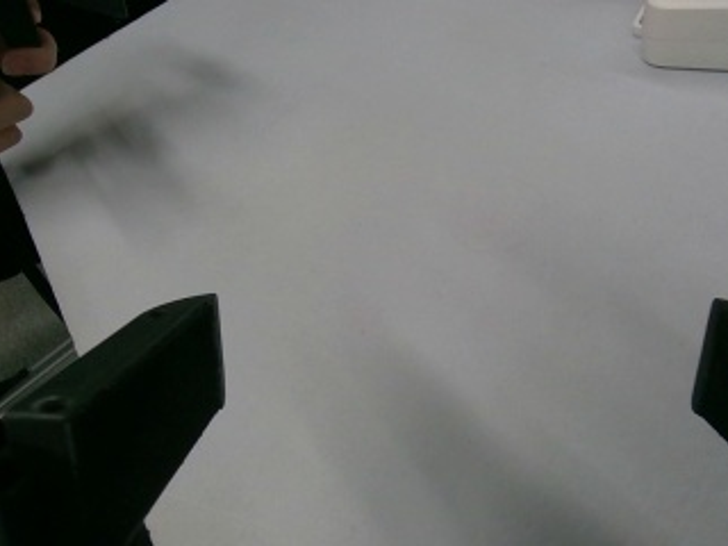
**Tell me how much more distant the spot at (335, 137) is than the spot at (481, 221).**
7.1 cm

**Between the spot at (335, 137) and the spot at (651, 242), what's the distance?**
16.8 cm

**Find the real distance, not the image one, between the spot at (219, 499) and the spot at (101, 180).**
24.3 cm

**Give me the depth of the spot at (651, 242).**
16.3 cm

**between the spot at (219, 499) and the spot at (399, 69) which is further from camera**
the spot at (399, 69)

